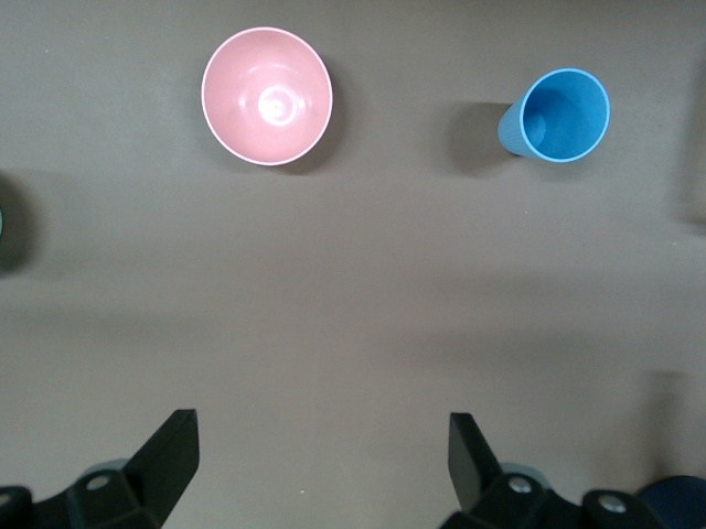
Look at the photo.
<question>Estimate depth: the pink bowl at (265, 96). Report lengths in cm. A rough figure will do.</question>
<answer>48 centimeters or so.</answer>
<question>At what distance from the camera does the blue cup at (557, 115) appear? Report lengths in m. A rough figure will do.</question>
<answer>Looks like 0.46 meters.</answer>
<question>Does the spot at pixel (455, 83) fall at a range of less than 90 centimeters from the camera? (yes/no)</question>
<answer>yes</answer>
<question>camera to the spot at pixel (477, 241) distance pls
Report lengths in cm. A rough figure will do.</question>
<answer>I'd say 52 centimeters.</answer>
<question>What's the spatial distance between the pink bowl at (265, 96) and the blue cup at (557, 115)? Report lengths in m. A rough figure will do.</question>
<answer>Estimated: 0.32 meters.</answer>
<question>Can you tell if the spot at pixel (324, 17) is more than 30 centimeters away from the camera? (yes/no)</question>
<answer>yes</answer>
